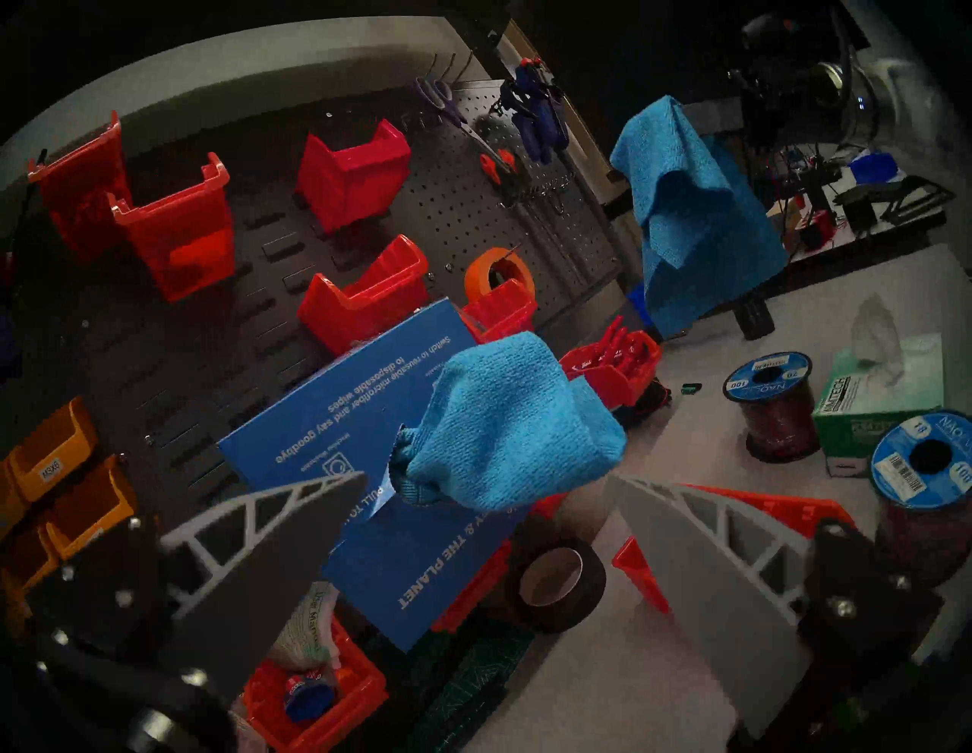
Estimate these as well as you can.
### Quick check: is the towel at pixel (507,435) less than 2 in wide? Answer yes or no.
no

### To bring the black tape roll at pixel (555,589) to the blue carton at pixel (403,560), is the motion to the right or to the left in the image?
left

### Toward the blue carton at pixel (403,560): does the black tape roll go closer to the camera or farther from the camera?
closer

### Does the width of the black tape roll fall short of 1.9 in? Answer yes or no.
no

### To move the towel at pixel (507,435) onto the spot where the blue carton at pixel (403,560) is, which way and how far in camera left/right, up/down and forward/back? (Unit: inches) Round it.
left 3, then down 3, then forward 1

